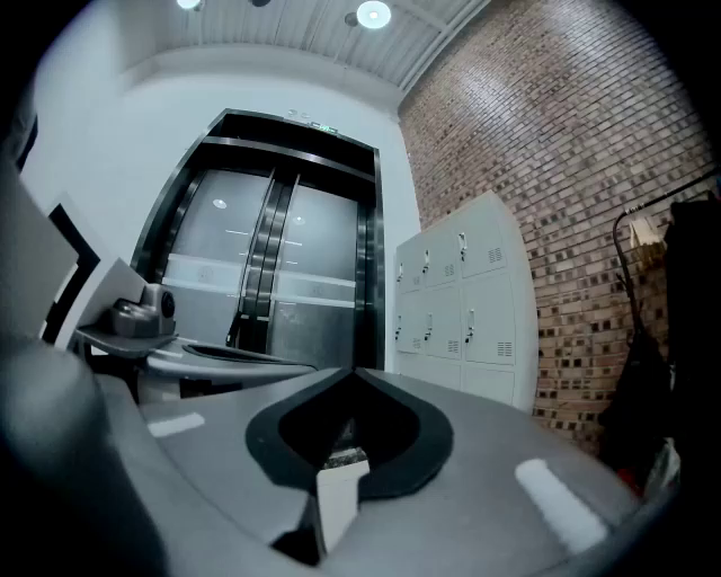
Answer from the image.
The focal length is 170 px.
How far does the camera sit from the locker cabinet in m? Use a full sentence. Don't guess: give "none" if it isn't shown.
Answer: The distance from the camera to the locker cabinet comes out to 0.86 m.
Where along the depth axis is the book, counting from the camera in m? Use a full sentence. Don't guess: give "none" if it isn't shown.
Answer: none
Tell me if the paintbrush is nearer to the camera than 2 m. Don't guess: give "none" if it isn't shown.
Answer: none
